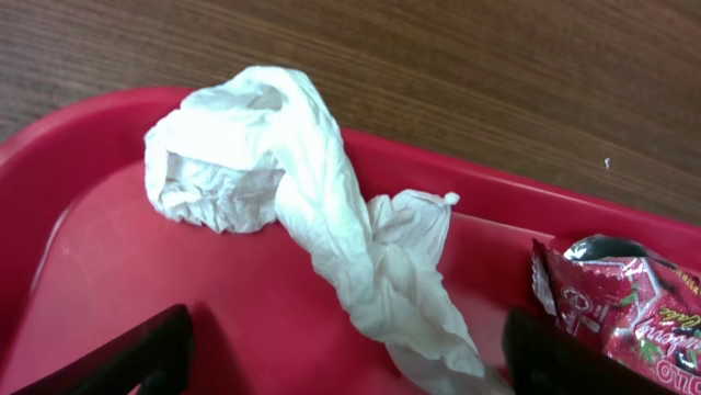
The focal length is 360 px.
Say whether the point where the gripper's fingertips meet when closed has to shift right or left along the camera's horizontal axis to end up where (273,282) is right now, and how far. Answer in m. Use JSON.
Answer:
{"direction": "left", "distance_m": 0.023}

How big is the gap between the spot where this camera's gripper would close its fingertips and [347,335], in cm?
1.9

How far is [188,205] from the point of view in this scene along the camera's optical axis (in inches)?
3.94

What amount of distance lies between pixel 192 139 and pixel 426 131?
0.086m

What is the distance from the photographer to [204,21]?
122 millimetres

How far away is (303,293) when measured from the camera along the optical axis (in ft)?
0.363

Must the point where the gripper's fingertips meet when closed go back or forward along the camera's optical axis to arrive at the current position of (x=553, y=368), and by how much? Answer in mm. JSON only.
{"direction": "back", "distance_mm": 22}

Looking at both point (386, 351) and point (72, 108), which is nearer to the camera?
point (72, 108)

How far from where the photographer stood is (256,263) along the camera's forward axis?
0.108 m

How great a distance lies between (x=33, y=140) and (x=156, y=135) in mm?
27

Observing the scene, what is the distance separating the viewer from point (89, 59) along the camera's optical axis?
0.355 feet

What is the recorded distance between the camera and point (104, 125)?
3.74 inches

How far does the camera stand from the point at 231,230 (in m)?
0.106

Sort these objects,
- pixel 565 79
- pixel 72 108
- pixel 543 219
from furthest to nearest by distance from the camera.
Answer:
pixel 565 79
pixel 543 219
pixel 72 108

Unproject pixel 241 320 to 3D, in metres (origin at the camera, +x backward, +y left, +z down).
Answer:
(-0.104, 0.032, 0.036)

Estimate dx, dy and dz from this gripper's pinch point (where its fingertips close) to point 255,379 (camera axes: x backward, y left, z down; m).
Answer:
(-0.007, 0.027, 0.019)

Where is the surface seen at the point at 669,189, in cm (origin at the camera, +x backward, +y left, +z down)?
(-17.2, -15.6, -0.4)

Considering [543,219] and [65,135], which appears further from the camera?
[543,219]

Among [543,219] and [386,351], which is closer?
[386,351]

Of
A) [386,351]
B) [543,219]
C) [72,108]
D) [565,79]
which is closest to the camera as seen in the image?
[72,108]

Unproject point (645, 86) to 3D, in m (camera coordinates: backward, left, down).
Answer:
(-0.182, -0.152, -0.058)

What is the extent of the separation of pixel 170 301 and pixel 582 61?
20.3 cm

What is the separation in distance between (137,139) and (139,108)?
10mm

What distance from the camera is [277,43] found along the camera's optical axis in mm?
128

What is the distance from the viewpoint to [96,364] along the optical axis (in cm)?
6.3

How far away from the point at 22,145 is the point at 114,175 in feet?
0.069
